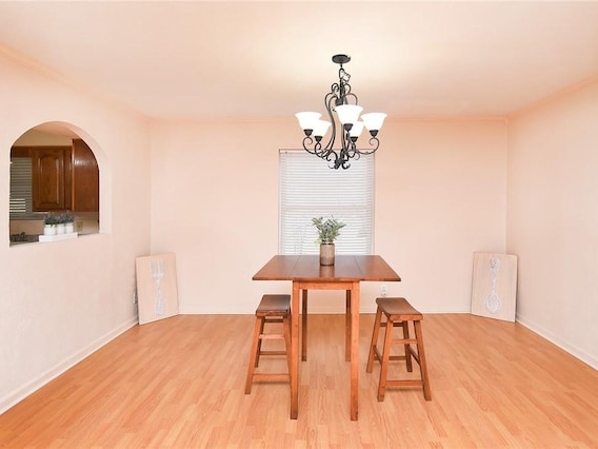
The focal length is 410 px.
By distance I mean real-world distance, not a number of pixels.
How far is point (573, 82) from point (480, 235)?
2036mm

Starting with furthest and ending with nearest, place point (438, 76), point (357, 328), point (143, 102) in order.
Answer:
point (143, 102), point (438, 76), point (357, 328)

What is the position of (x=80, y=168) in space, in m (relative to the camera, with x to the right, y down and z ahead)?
(-2.31, -0.60, 4.36)

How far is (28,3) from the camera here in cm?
214

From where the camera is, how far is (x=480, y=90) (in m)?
3.63

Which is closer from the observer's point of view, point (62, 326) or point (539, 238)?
point (62, 326)

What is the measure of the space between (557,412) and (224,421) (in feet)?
7.00

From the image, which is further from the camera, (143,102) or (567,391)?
(143,102)

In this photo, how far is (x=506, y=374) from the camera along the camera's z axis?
3172 mm

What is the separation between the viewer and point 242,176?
5.01 metres

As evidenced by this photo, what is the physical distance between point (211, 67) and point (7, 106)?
1.38 m

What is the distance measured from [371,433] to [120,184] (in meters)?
3.39

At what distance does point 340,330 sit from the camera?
14.4 ft

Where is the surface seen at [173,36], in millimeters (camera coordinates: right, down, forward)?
(-778, -1165, 2541)

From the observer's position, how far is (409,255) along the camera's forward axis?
4959mm

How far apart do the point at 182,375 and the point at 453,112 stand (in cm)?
380

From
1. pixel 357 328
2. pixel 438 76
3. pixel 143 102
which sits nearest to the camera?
pixel 357 328

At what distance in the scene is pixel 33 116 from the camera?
2.99 m

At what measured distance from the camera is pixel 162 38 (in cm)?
257

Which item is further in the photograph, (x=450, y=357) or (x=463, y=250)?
(x=463, y=250)

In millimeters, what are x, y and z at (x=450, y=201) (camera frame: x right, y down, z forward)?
(1853, -277, 4925)

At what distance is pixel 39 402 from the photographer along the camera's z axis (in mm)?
2812

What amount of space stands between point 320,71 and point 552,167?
251cm
